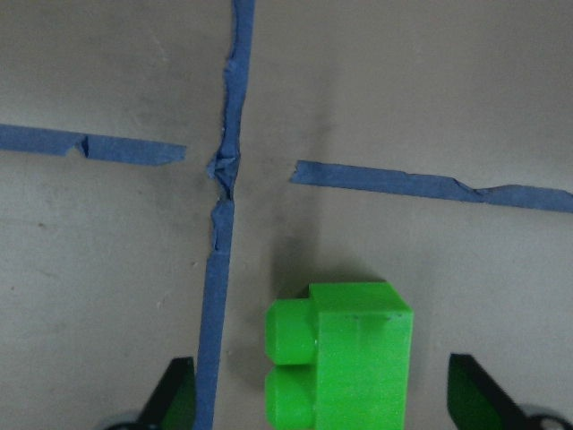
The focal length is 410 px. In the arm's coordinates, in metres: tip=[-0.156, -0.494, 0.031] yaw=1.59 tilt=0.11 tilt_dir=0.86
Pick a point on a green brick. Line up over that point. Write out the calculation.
Green brick: at (358, 358)
Where the gripper would land: (319, 365)
Error right in the image ≈ 0.016 m
Error up in the image ≈ 0.002 m
Image right, in the arm's axes = (cos(yaw), sin(yaw)) = (cos(1.59), sin(1.59)) = (-0.019, 1.000)
Image up, in the arm's axes = (-sin(yaw), cos(yaw)) = (-1.000, -0.019)
Move = error right · image right + error up · image up = 0.016 · (-0.019, 1.000) + 0.002 · (-1.000, -0.019) = (-0.002, 0.016) m
Goal = tip + move = (-0.156, -0.494) + (-0.002, 0.016) = (-0.158, -0.478) m
Distance to move = √((-0.002)² + 0.016²) = 0.016 m
Lined up to begin with (within 0.02 m)? 0.016 < 0.02, so yes
